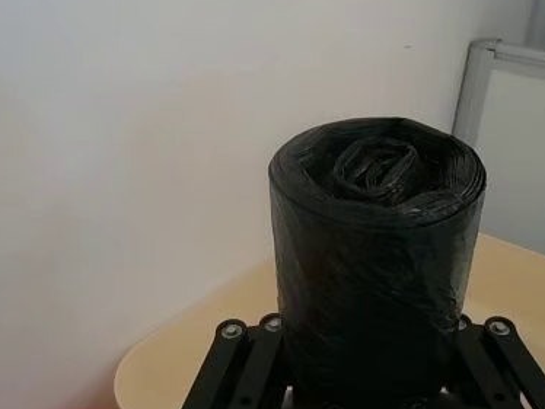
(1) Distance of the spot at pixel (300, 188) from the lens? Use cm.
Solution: 10.9 centimeters
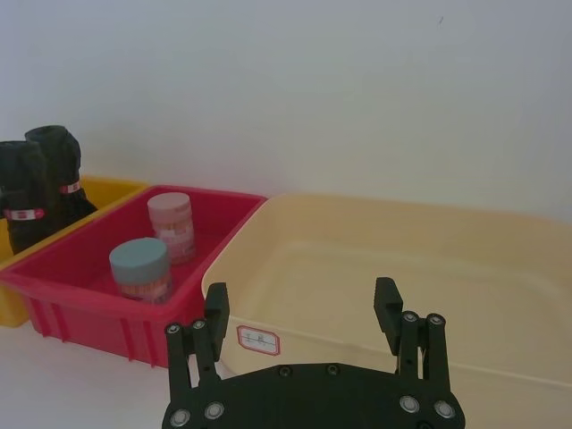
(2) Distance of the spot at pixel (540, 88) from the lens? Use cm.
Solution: 34.9 centimeters
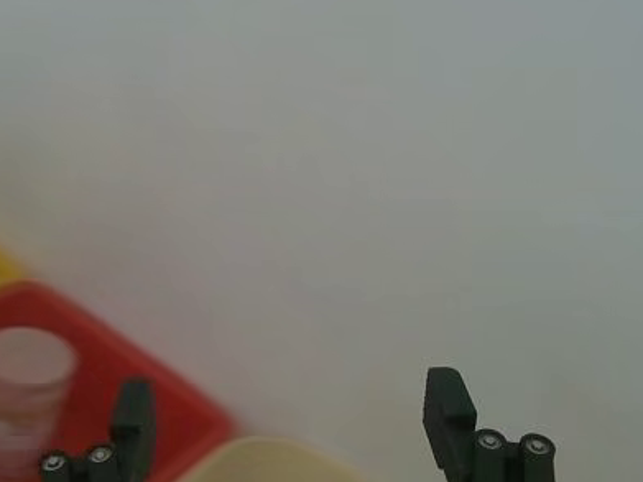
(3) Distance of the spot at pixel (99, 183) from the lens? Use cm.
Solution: 40.4 centimeters
